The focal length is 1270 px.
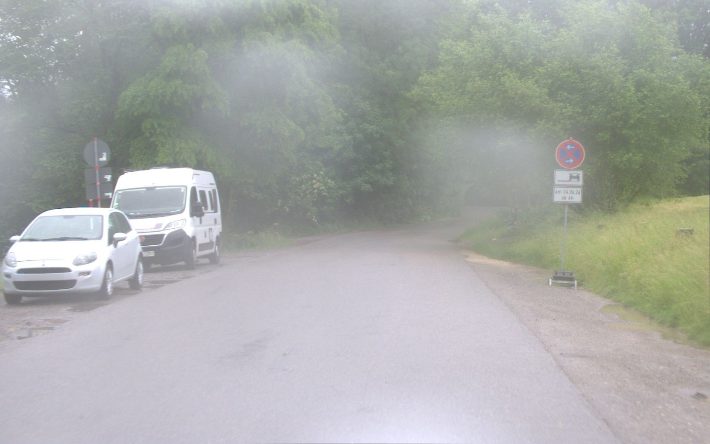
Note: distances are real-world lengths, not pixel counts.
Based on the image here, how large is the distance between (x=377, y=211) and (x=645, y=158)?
33.0 metres

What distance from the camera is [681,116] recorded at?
37093 mm

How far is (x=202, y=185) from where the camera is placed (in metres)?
29.9

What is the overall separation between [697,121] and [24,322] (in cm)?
2764

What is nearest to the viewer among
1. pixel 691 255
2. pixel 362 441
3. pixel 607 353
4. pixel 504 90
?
pixel 362 441

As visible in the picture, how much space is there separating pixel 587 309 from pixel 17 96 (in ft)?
124

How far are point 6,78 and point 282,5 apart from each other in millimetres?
10574

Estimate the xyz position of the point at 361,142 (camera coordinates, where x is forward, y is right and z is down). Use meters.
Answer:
(65.03, 0.46, -3.82)

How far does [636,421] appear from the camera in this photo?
893cm

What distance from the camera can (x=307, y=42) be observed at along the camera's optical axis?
45.8m

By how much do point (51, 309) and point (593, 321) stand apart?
7.38 m

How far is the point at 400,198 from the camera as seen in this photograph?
68.9 metres

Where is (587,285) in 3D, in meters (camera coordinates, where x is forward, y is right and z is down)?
(25.36, 4.70, 1.35)

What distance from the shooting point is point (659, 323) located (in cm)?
1830

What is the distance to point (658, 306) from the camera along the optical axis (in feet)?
61.4

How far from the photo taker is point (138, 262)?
71.8 feet

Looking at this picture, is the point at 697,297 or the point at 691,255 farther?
the point at 691,255

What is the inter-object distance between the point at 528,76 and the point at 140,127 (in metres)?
16.3

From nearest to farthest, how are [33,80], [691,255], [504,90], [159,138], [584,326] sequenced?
[584,326], [691,255], [504,90], [159,138], [33,80]

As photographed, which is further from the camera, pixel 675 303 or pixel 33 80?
pixel 33 80

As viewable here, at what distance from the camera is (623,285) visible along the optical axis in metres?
22.2

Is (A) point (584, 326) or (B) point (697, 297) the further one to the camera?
(B) point (697, 297)

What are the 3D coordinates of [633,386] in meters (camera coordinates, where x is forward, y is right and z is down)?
(10.86, 2.41, 1.44)
